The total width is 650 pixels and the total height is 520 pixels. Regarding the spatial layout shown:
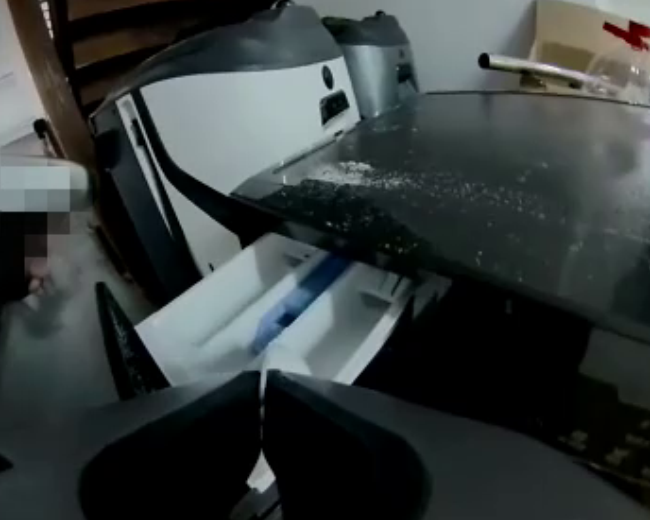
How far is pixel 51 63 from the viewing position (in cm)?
73.7

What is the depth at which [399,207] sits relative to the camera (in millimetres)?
193

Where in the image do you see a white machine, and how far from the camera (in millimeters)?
(218,138), 461 millimeters

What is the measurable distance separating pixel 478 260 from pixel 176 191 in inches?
23.24

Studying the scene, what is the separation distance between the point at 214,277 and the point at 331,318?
0.361 feet

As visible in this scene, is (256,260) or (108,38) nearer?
(256,260)

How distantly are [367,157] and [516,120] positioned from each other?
0.221 m

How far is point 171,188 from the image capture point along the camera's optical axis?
55.1 cm

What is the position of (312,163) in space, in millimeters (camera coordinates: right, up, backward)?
(-11, 103, -296)

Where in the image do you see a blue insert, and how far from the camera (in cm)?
(303, 290), 23.7 cm

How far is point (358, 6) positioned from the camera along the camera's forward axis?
1.180m

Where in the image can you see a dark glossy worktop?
(539, 242)

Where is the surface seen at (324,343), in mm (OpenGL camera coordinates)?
(0, -64, -221)

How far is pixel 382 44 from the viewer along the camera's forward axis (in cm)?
89.8

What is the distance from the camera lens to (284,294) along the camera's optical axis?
0.233 meters

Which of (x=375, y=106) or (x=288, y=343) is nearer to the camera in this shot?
(x=288, y=343)

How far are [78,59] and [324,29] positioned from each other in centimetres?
118.5

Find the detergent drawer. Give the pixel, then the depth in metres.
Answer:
[218,312], 0.251 metres

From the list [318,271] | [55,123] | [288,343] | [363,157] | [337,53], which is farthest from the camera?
[55,123]

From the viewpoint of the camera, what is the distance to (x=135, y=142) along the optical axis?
51.6 centimetres

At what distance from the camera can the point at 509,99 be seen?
0.422 meters
